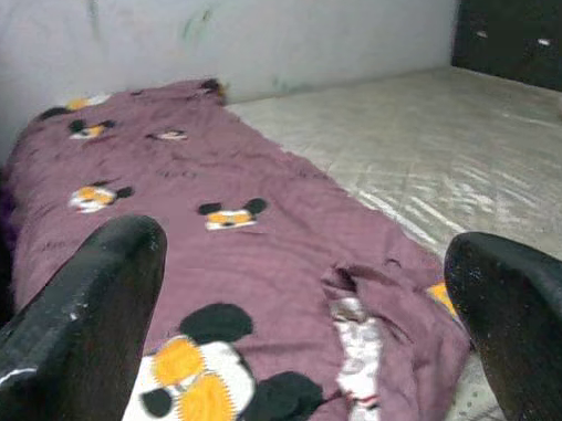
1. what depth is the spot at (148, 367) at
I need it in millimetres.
542 millimetres
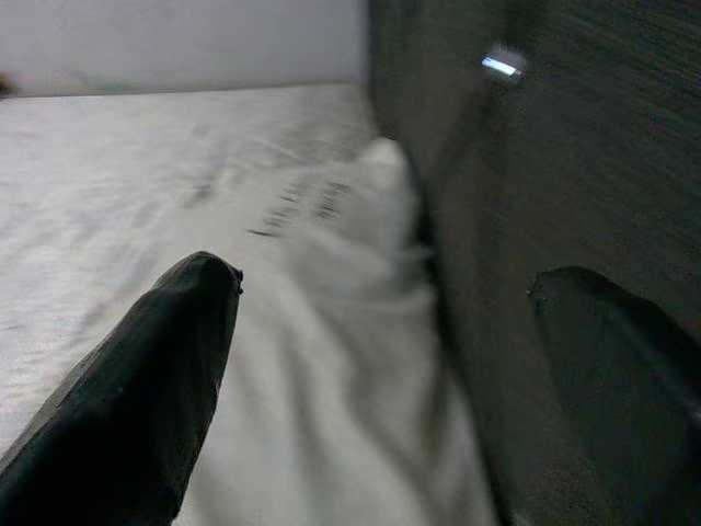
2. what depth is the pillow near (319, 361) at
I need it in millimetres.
281 millimetres
